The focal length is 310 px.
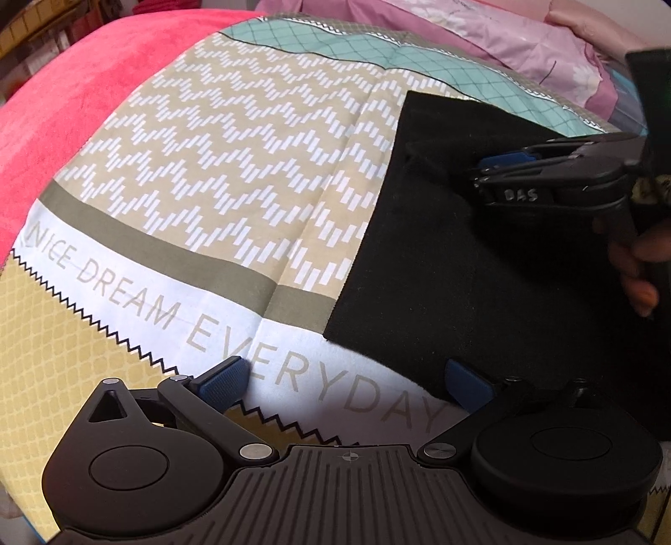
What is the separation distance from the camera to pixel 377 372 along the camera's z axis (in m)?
0.153

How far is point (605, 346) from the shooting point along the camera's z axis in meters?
0.161

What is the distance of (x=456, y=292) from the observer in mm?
176

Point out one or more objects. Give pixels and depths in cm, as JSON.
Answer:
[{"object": "printed bedsheet", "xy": [201, 185], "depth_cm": 21.0}, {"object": "pants", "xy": [461, 260], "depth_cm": 18.6}]

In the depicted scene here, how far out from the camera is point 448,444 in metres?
0.066

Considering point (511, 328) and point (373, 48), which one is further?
point (373, 48)

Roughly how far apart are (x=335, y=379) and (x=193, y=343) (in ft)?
0.256

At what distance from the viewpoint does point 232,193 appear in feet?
0.687

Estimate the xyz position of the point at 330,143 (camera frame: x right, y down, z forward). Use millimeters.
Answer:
(-14, -117, 240)

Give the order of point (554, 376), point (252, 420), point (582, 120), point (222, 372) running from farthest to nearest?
point (582, 120) > point (554, 376) > point (252, 420) > point (222, 372)

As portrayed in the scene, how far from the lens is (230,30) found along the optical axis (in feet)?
0.956

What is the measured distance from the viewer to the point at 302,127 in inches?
9.61

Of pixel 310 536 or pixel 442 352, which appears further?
pixel 442 352

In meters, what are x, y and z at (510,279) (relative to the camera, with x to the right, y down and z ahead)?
(0.104, -0.004, 0.182)

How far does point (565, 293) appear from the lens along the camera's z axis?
17.9 cm

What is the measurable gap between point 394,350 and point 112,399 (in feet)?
0.424

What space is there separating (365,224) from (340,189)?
3.7cm

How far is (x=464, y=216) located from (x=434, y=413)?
13.0cm
